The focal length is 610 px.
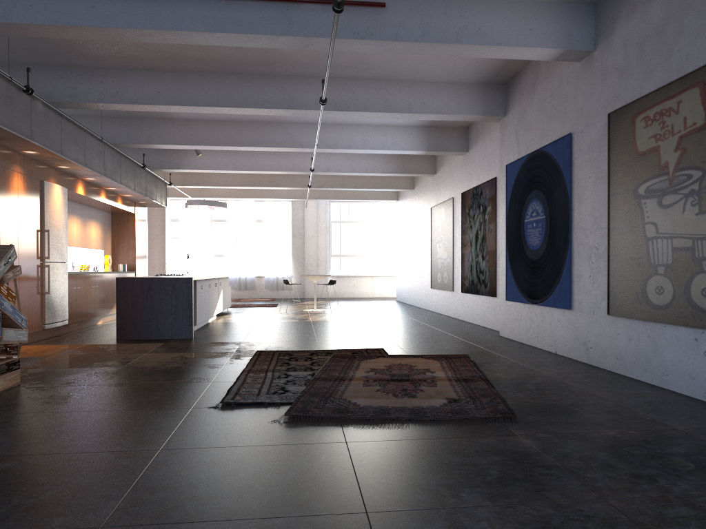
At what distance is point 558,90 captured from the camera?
7651 millimetres

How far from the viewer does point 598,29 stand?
21.8ft

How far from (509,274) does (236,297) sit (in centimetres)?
1556

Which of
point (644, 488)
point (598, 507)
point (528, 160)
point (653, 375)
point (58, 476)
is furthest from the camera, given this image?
point (528, 160)

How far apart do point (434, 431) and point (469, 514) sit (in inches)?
53.5

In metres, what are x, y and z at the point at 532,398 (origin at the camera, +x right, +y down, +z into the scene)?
(1.27, 0.99, 5.03)

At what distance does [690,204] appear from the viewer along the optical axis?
5069mm

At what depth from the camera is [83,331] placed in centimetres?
1065

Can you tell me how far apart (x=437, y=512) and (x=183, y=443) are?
71.4 inches

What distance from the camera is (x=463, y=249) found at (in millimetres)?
12809

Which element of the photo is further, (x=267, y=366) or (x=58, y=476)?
(x=267, y=366)

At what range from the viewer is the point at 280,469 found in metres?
3.25

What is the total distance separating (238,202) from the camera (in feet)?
75.6

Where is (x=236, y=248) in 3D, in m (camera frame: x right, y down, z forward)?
(-5.35, -1.11, 22.97)

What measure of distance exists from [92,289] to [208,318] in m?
2.20

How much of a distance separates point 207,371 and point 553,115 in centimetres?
524

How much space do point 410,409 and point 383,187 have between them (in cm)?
1403

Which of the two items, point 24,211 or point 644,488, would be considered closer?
point 644,488

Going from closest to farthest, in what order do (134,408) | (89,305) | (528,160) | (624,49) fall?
(134,408), (624,49), (528,160), (89,305)

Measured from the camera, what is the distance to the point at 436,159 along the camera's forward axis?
50.1 ft

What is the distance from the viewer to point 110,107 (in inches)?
354

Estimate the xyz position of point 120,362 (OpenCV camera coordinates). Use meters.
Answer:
(-2.98, 0.98, 7.04)
